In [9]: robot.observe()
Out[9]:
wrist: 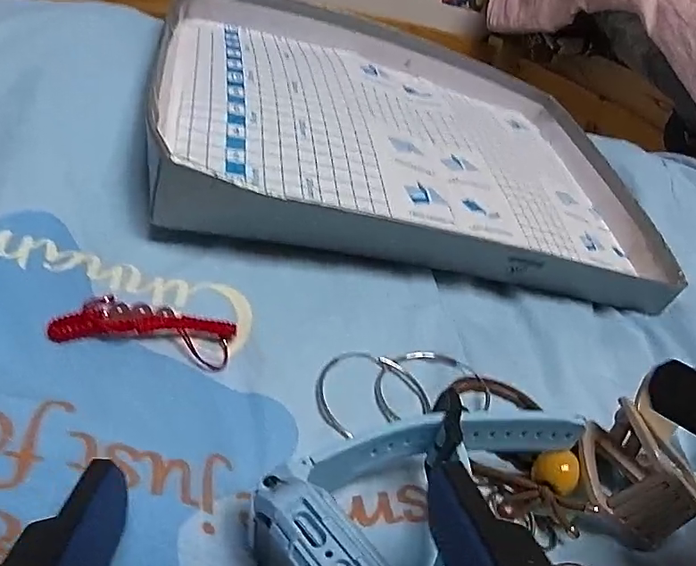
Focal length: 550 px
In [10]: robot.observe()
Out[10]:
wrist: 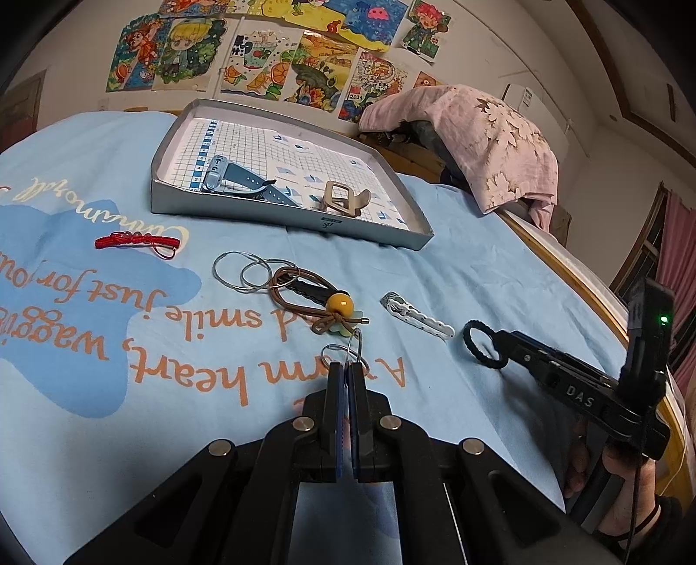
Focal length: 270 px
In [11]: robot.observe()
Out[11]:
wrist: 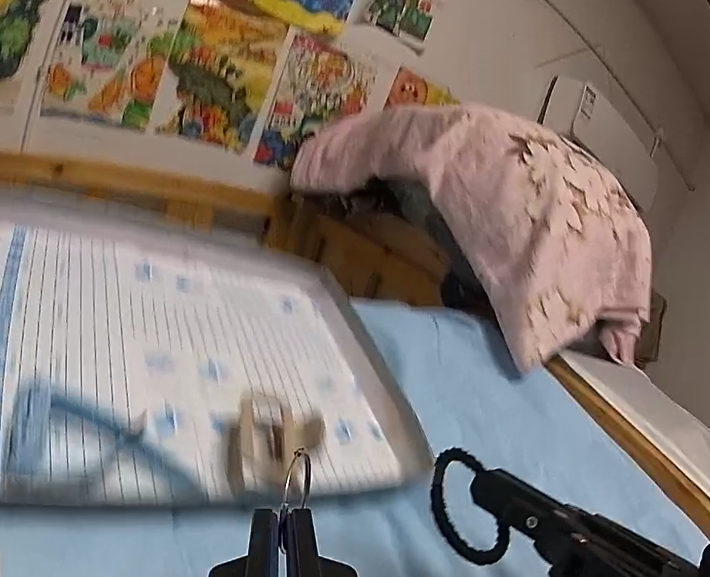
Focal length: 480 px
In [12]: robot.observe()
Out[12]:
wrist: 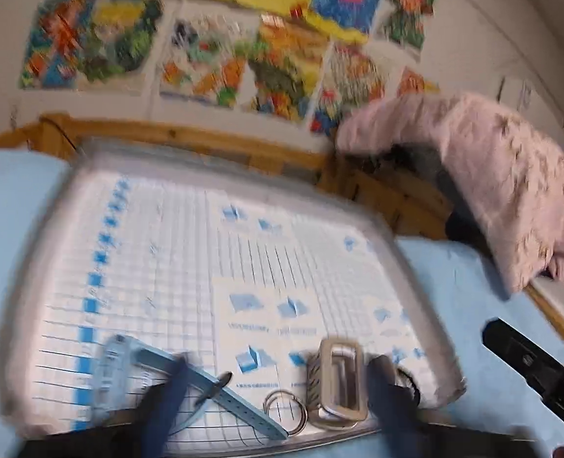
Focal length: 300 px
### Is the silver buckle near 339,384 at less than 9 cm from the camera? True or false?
false

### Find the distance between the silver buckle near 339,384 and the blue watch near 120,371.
13.1 cm

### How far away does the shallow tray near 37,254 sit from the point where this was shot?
14.9 cm

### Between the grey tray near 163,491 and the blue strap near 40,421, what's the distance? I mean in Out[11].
7.4 cm

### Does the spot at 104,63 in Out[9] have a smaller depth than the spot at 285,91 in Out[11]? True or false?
true

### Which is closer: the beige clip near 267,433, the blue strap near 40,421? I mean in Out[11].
the blue strap

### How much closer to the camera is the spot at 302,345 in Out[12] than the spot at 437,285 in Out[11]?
63.5 cm

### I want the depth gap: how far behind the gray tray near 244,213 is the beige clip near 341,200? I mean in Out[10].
6.1 cm

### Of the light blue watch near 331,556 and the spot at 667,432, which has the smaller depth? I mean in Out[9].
the light blue watch near 331,556

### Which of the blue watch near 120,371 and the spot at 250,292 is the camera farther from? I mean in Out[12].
the spot at 250,292

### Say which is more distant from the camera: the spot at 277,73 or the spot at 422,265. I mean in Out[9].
the spot at 277,73

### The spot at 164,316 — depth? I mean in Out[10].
13.0 cm

